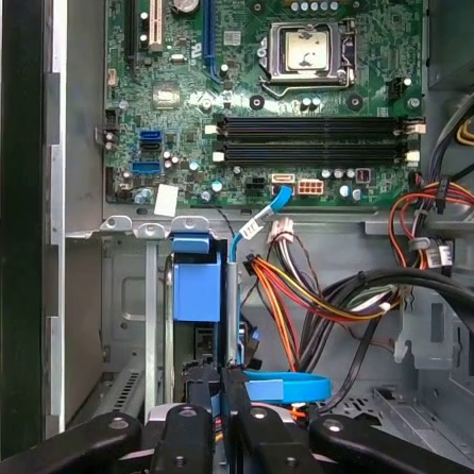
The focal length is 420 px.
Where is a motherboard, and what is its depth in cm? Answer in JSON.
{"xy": [258, 78], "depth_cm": 33.2}
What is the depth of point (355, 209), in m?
0.33
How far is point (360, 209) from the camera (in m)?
0.33
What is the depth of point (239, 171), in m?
0.32
